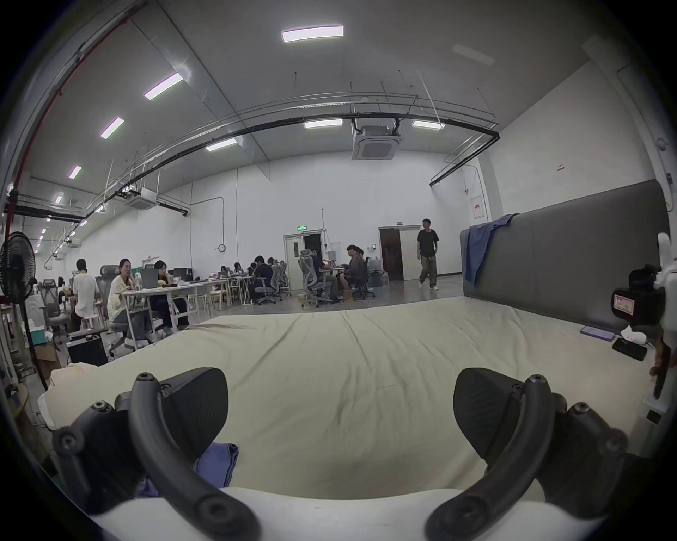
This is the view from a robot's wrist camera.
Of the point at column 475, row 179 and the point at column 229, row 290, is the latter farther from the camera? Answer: No.
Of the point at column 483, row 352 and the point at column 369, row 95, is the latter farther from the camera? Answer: Yes.
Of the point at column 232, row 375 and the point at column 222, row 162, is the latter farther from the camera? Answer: Yes.
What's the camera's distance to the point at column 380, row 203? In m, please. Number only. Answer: 7.24
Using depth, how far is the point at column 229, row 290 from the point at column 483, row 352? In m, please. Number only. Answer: 5.34
